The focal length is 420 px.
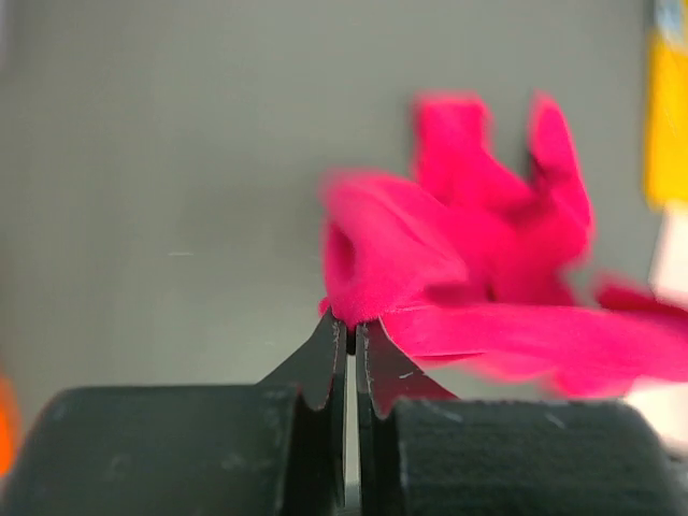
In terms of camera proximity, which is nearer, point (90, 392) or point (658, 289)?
point (90, 392)

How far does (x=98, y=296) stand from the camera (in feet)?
1.19

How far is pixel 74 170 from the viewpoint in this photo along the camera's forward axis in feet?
1.19

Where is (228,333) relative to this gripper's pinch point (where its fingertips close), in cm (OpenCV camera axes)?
(-11.5, 5.1, 24.4)

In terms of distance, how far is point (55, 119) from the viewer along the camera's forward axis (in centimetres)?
36.1

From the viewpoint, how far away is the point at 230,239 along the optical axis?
0.40 meters

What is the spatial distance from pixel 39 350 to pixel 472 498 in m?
0.42

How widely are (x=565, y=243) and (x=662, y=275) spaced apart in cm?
19.7

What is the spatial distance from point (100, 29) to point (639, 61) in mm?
653

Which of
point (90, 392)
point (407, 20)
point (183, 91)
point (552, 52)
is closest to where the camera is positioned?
point (90, 392)

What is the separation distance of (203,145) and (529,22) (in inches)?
16.74

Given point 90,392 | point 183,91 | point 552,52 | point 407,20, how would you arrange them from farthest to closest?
1. point 552,52
2. point 407,20
3. point 183,91
4. point 90,392

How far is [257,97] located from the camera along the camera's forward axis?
413 millimetres

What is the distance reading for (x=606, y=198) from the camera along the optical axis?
53.8 centimetres

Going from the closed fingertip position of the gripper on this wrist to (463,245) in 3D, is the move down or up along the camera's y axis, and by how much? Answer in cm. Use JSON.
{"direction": "up", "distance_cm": 3.3}

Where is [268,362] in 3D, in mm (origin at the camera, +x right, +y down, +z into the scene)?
(-78, 100, 403)

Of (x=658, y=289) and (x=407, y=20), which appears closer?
(x=407, y=20)

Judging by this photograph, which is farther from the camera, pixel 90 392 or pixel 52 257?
pixel 52 257

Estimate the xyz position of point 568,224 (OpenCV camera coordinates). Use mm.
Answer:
(249, -39, 476)

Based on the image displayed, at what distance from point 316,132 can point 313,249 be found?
0.12m

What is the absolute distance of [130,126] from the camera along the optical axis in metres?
0.38

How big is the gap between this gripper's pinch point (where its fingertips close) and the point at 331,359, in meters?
0.06

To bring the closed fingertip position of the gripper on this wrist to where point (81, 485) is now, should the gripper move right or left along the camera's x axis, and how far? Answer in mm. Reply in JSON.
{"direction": "left", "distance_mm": 20}

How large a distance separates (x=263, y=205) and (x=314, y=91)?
131 millimetres

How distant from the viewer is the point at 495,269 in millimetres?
457

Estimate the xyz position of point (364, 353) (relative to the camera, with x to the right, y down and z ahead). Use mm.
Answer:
(4, 22, 97)

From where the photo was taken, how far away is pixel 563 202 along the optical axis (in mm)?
481
